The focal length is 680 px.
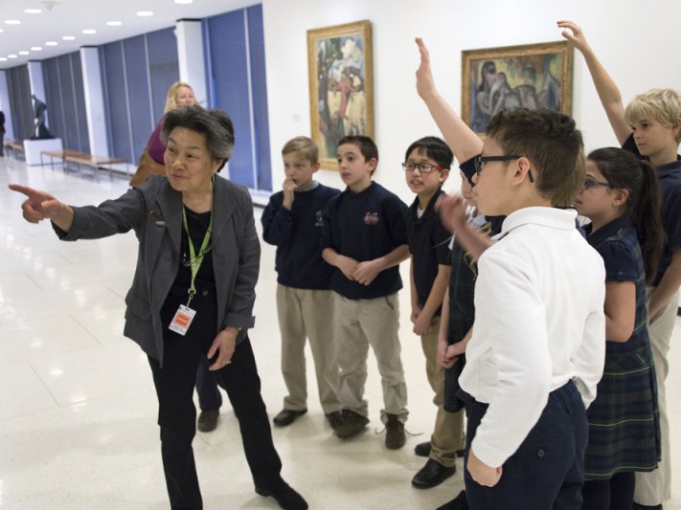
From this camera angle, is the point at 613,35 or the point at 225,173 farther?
the point at 225,173

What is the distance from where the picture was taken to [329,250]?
3.36m

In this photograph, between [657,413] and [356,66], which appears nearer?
[657,413]

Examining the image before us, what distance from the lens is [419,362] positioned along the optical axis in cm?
459

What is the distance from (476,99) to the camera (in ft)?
22.7

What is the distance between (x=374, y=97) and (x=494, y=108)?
2.14m

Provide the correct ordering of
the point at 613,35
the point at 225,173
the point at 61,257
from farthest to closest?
the point at 225,173
the point at 61,257
the point at 613,35

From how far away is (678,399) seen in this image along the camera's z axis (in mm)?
3902

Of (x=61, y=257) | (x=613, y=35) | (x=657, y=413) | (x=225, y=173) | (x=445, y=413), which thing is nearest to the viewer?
(x=657, y=413)

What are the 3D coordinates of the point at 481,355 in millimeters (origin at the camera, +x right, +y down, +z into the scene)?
(323, 230, 1549)

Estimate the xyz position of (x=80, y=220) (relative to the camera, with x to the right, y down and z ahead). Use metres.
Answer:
(-0.86, -0.11, 2.26)

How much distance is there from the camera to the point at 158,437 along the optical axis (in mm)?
3628

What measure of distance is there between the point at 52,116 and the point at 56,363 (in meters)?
22.2

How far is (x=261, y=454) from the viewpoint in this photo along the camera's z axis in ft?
9.26

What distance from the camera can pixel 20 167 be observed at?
20025 mm

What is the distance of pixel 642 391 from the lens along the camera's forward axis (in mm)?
2193

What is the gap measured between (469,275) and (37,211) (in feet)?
4.70

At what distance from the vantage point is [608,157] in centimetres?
221

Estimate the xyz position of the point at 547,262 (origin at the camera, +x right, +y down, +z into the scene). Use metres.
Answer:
(0.44, 0.02, 1.43)

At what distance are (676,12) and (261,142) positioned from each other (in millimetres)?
8416

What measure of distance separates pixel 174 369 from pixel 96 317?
359cm

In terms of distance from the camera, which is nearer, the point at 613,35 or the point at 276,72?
the point at 613,35

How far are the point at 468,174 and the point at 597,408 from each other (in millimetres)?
866
